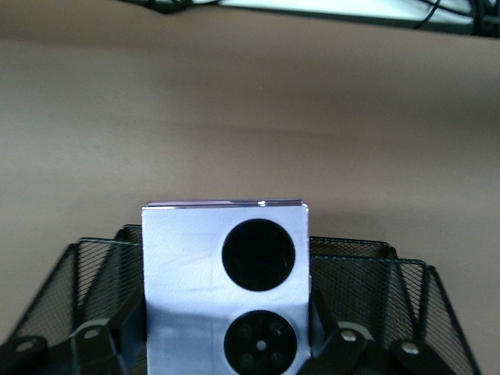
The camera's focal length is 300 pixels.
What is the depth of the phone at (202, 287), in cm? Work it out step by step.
Physical size ≈ 7.3 cm
Opposite edges: (145, 289), (309, 286)
Apparent size = √((309 - 145)² + (289 - 286)²) = 164 px
Distance = focal length × physical size / apparent size = 300 × 7.3 / 164 = 13.4 cm
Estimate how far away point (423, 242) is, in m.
0.275
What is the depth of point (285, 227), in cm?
12.9
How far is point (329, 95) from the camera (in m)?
0.276
